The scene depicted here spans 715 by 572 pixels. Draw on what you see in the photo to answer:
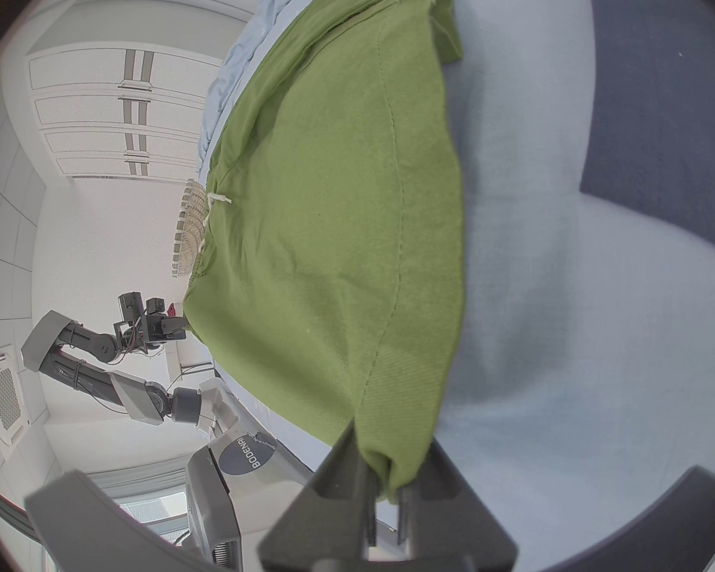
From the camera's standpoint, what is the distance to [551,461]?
4.5 cm

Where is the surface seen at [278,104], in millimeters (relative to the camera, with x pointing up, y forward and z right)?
(149, 151, -68)

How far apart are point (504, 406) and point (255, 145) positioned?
0.280m

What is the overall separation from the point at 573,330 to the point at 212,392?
60.2 cm

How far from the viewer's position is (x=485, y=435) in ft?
0.214

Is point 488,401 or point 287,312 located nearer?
point 488,401

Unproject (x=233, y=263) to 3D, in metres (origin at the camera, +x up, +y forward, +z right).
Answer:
(0.025, 0.221, -0.131)

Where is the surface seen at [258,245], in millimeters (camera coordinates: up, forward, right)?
(35, 186, -86)

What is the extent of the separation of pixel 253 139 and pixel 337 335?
0.714 ft

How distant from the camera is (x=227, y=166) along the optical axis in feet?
0.738

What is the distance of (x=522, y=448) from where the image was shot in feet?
0.178

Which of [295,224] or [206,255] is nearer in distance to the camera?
[295,224]

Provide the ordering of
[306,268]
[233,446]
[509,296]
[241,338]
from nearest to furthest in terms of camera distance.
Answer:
[509,296], [306,268], [241,338], [233,446]

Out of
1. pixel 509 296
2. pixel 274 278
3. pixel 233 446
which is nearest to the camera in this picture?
pixel 509 296

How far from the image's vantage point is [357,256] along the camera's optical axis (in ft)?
0.320

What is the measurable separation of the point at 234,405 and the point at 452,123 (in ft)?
1.570

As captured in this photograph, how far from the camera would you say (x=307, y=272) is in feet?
0.423

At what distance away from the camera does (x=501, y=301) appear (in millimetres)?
61

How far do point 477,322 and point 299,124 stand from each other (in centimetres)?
15.0

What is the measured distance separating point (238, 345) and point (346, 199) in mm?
161

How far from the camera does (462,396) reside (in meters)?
0.073

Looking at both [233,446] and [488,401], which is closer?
[488,401]

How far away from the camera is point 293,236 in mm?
141
